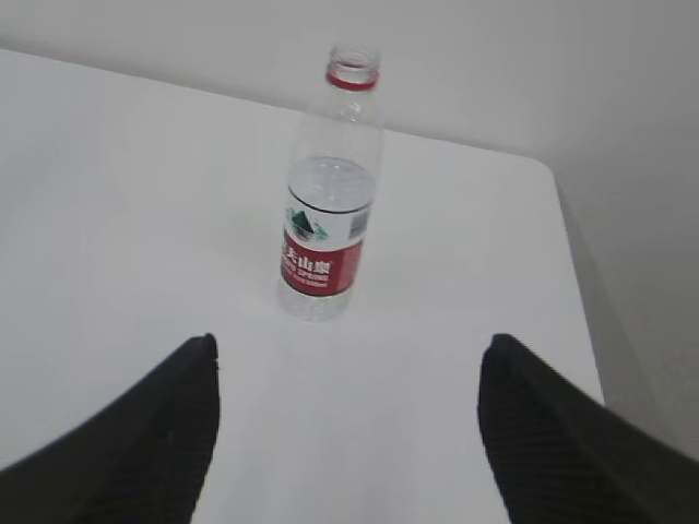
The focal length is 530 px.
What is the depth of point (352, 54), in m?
0.319
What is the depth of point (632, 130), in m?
0.650
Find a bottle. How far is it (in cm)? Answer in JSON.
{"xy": [339, 144], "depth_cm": 33.7}
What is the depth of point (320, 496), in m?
0.349
